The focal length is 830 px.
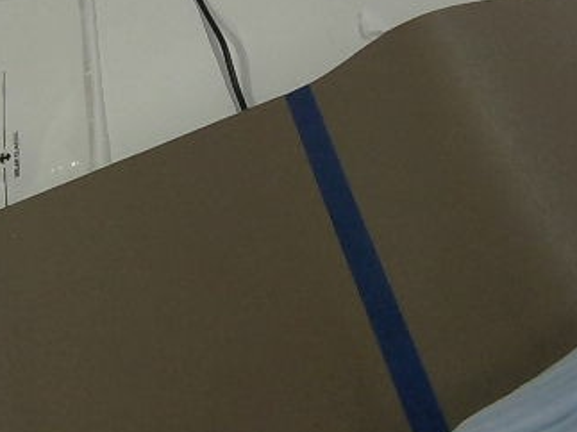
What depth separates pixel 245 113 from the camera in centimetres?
31.2

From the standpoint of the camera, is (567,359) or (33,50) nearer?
(567,359)

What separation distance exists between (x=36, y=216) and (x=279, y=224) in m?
0.099

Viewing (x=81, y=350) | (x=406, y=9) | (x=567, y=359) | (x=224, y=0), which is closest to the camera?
(x=567, y=359)

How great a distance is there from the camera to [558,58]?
288 millimetres

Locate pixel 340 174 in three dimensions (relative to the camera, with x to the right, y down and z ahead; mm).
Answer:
(18, -15, 289)

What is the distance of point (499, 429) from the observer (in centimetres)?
22.7

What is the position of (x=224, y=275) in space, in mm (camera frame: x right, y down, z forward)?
(-22, 20, 283)

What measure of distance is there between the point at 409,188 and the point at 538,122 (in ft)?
0.156

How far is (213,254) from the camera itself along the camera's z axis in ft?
0.946

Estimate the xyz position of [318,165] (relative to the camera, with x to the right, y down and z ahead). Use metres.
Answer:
(0.011, -0.018, 0.292)

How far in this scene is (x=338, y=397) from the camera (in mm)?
255

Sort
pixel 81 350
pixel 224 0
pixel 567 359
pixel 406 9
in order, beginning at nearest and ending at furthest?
1. pixel 567 359
2. pixel 81 350
3. pixel 406 9
4. pixel 224 0

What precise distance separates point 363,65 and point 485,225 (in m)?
0.078

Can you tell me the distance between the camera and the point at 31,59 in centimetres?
50.5

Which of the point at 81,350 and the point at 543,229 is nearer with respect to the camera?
the point at 543,229

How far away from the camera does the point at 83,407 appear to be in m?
0.275

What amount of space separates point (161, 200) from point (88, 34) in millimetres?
238

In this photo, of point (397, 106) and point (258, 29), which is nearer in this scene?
point (397, 106)

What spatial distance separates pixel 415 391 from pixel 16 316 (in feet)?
0.475

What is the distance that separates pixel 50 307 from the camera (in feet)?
0.970

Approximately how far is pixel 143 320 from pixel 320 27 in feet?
0.771

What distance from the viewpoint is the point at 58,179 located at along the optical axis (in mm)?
451
